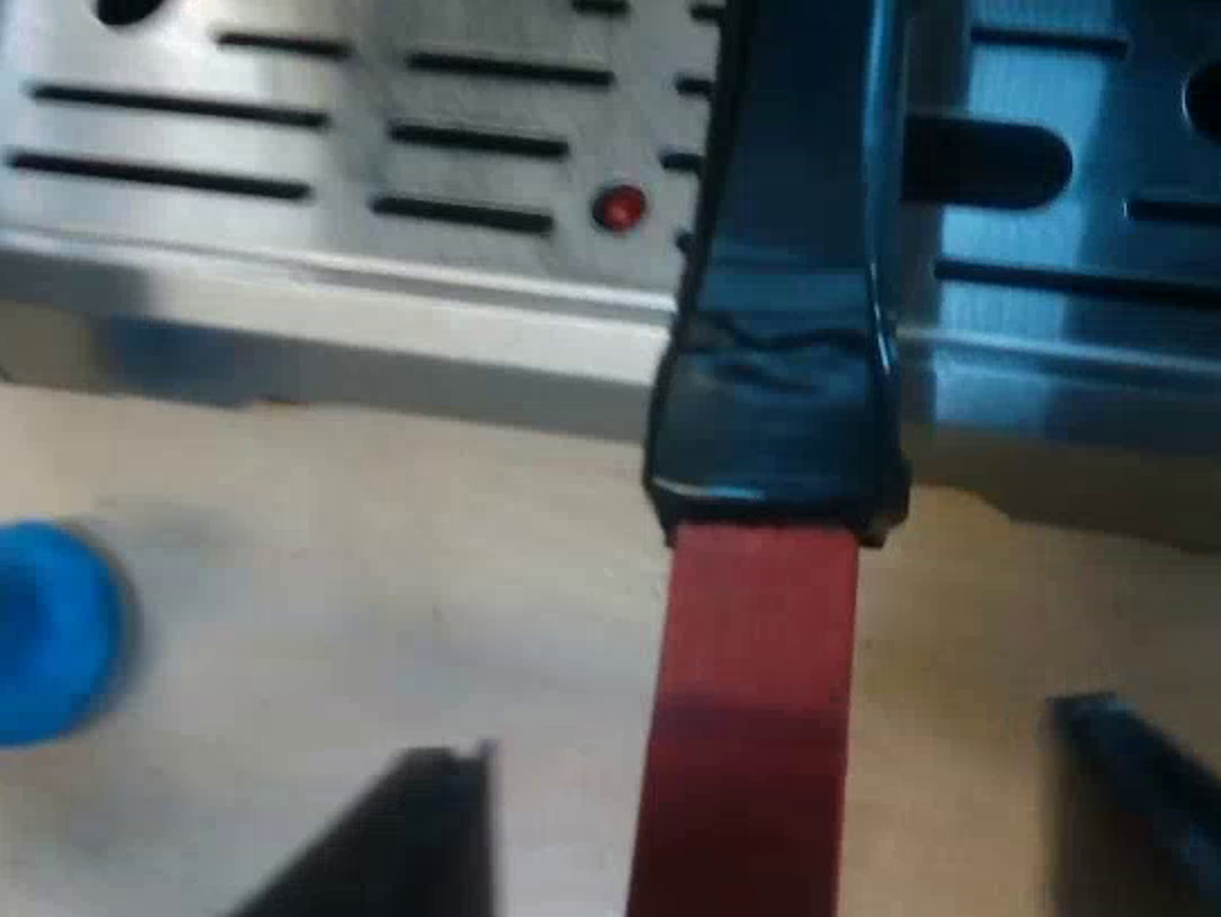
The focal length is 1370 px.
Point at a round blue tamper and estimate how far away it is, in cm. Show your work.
Position in the image: (46, 634)
Edge pixels: (68, 526), (68, 735)
Span in the image = 735 - 526 = 209 px
True span ≈ 4.7 cm
Depth = focal length * true span / span in the image = 1370 * 4.7 / 209 = 30.8 cm
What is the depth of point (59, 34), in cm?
28.6
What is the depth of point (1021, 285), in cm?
25.2
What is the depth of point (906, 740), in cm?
29.3
